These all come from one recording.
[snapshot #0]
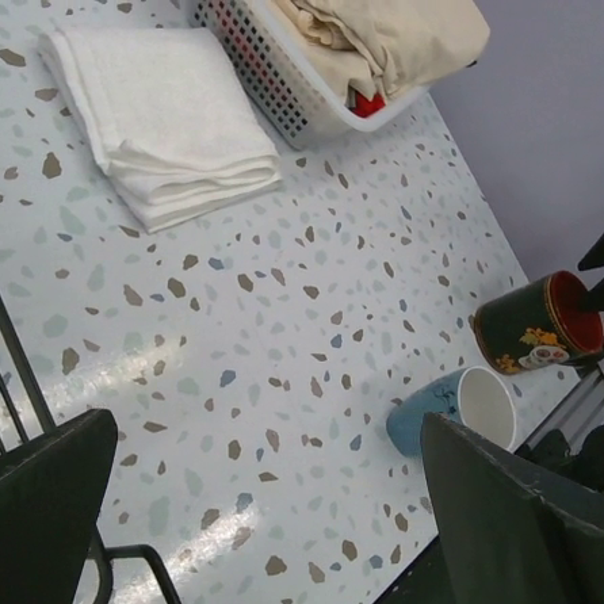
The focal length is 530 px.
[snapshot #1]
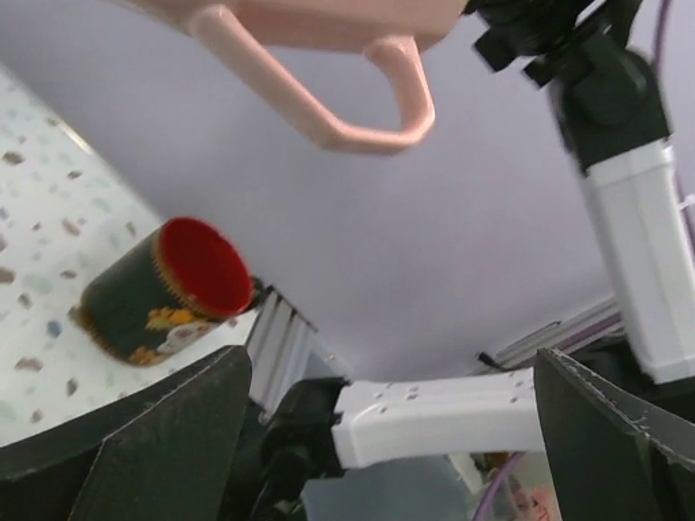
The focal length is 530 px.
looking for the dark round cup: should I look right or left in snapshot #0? right
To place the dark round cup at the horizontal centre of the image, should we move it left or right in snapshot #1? right
